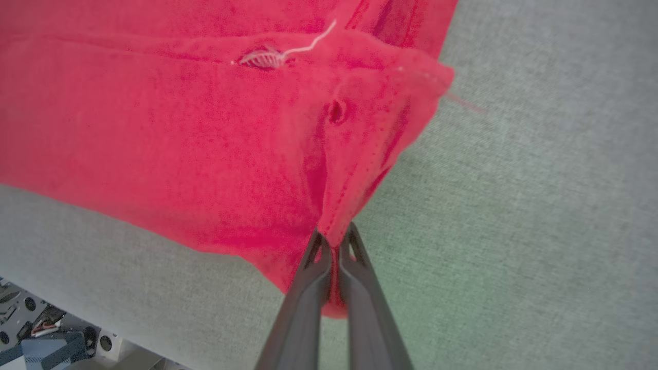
How far away from the viewer does the garment at (180, 128) sit (centimetres)? Round it.
Answer:
12 centimetres
Camera distance of the point at (452, 207) (centimetres)? Round it.
Answer:
12 centimetres
is the point at (487, 288) further away than 5 centimetres from cam
Reply YES or NO.
Answer:
YES
